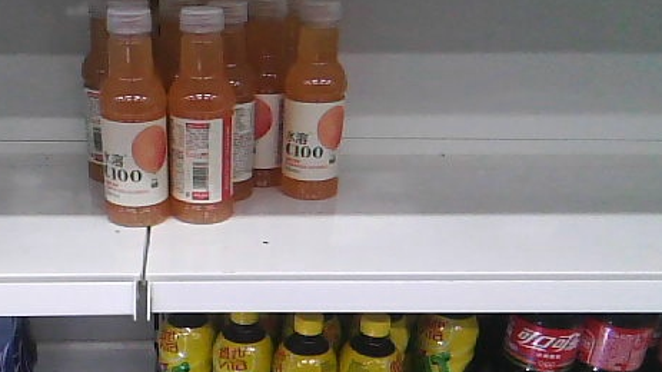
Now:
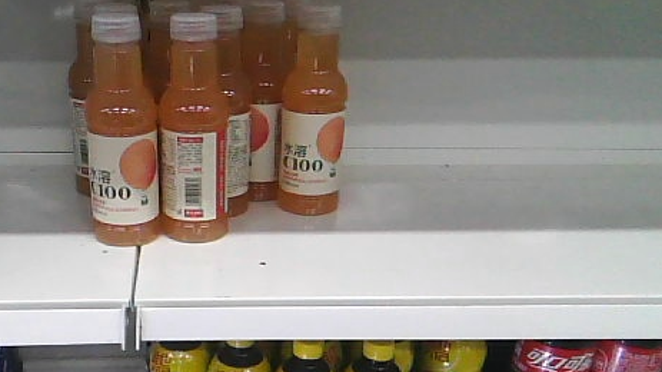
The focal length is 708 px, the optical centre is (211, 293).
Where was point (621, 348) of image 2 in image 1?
[608, 328]
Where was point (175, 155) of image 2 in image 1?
[183, 140]
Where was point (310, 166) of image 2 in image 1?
[311, 153]
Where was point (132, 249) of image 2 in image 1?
[142, 229]
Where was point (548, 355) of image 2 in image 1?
[537, 334]
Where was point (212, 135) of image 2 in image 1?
[218, 121]
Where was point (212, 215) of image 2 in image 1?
[218, 197]
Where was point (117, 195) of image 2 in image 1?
[129, 178]
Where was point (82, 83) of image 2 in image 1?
[95, 74]
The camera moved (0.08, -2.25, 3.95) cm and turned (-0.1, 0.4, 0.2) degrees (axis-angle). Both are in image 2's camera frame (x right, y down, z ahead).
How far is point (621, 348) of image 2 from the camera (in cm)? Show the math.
Match in image 1: (608, 328)
Lens distortion: small
Without the rotation = (608, 328) rotated by (0.1, -0.4, -0.2) degrees = (602, 325)
Shift in y = 325 − 348 = -23 px
Pixels from centre = 325 − 293 = 32 px
Depth = (focal length × move down − pixels from centre × move ahead) ÷ shift = (708 × (-2.25) − 32 × 3.95) ÷ (-23) = (-1593 − 126.4) ÷ (-23) = -1719.4 ÷ (-23) = 74.8 cm
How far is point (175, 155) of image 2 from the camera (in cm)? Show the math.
Match in image 1: (183, 140)
Lens distortion: small
Without the rotation = (183, 140) rotated by (0.1, -0.4, -0.2) degrees = (178, 139)
Shift in y = 139 − 155 = -16 px
Pixels from centre = 139 − 293 = -154 px
Depth = (focal length × move down − pixels from centre × move ahead) ÷ shift = (708 × (-2.25) − (-154) × 3.95) ÷ (-16) = (-1593 − (-608.3)) ÷ (-16) = -984.7 ÷ (-16) = 61.5 cm
